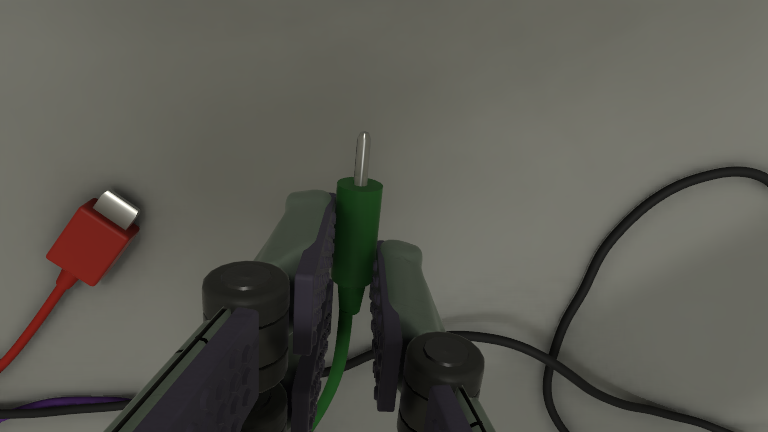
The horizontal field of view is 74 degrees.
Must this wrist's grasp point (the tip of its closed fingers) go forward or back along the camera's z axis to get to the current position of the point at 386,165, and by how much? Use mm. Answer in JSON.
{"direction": "forward", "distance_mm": 67}

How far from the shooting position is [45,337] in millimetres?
223

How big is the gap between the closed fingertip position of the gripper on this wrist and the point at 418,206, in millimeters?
81

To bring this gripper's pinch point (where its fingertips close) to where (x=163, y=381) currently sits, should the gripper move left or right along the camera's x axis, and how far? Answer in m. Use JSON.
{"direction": "left", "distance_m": 0.020}

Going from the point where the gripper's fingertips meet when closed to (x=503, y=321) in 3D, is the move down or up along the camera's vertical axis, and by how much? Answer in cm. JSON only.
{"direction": "down", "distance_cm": 2.6}

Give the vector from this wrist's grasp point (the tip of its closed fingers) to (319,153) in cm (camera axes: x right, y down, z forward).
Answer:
(-1.6, -4.5, 6.5)

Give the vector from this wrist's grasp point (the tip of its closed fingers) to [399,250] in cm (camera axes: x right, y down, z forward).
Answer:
(1.3, -1.2, 0.4)

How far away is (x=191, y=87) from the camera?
18.6 cm

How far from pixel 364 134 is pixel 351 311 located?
5.0cm

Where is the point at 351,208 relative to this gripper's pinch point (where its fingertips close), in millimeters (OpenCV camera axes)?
(0, -23, -2)

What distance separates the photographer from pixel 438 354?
9.4 centimetres

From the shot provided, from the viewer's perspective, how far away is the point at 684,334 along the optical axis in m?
0.23

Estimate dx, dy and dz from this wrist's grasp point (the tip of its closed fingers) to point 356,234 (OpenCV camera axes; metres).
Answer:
(0.001, -0.016, 0.001)

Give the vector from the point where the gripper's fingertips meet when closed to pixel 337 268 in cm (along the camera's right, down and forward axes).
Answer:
(-0.4, -0.7, 0.6)

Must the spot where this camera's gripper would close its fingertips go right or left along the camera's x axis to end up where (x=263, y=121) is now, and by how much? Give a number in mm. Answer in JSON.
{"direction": "left", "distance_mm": 36}

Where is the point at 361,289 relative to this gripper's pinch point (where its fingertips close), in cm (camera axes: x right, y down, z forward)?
(0.2, 0.0, 1.1)

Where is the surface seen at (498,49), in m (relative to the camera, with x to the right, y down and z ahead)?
(0.041, -0.060, 0.183)

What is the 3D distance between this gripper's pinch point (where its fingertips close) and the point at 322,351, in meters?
0.01

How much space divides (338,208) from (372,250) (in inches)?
0.58
